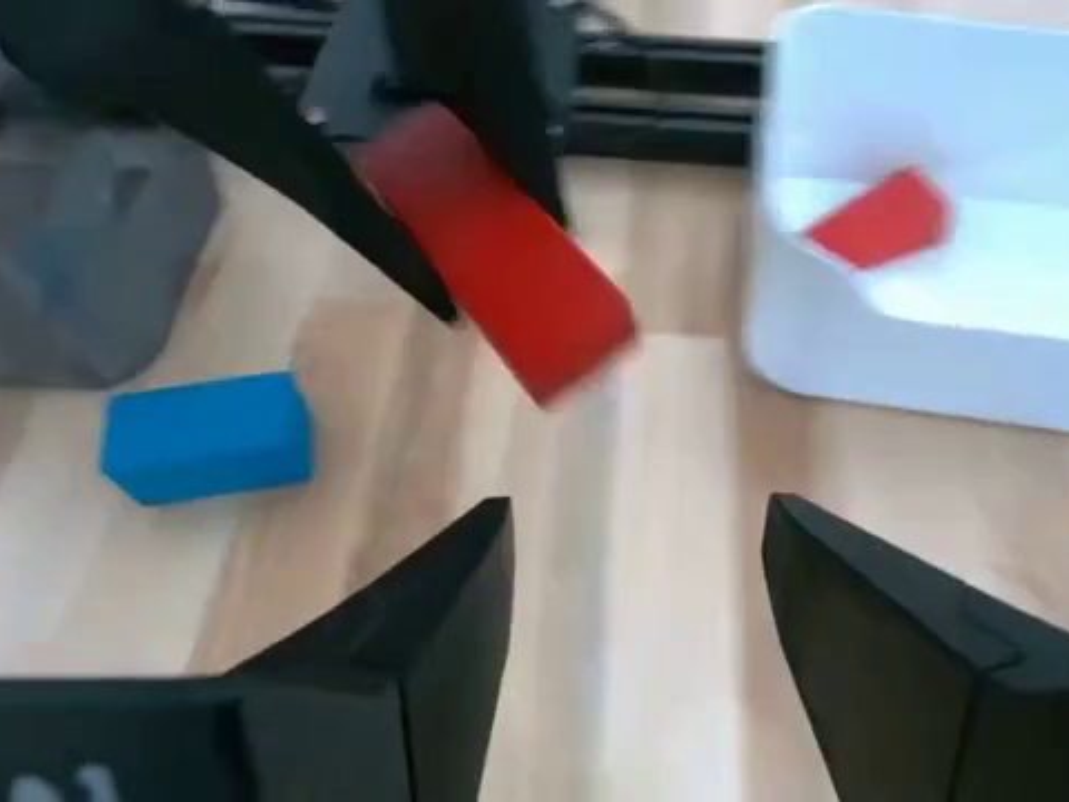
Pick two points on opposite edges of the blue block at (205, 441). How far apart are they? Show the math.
Actual span: about 4.0 cm
Endpoints: (197, 381), (214, 495)
Span in pixels = sqrt((214 - 197)^2 + (495 - 381)^2) = 115 px
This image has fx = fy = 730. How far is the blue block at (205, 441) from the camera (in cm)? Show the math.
Distance = focal length * actual span / span in pixels = 730 * 4.0 / 115 = 25.4 cm
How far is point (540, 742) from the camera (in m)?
0.217
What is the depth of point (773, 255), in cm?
24.4
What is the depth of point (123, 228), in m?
0.253
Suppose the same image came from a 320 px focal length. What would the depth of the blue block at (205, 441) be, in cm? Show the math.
Distance = focal length * actual span / span in pixels = 320 * 4.0 / 115 = 11.1 cm
